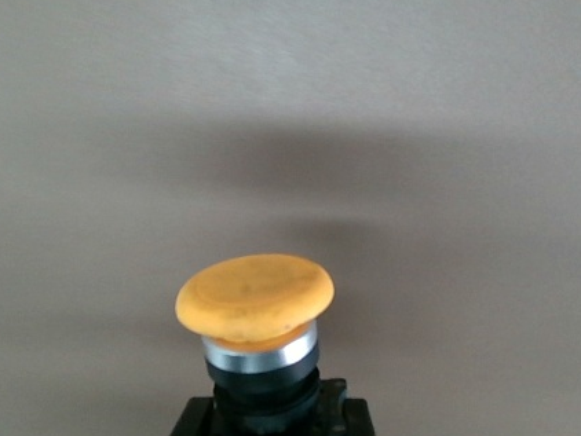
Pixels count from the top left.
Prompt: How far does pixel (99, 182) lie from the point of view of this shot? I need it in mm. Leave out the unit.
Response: 268

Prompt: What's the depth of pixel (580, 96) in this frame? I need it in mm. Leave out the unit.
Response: 250

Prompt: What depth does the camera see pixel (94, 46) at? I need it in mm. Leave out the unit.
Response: 254

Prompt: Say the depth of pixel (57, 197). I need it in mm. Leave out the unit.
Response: 271

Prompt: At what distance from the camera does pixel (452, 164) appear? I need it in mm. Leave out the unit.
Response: 259

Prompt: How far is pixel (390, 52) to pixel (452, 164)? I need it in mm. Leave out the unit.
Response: 61

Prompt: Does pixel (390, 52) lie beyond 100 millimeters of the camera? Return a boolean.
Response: true

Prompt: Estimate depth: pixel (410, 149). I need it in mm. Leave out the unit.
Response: 258

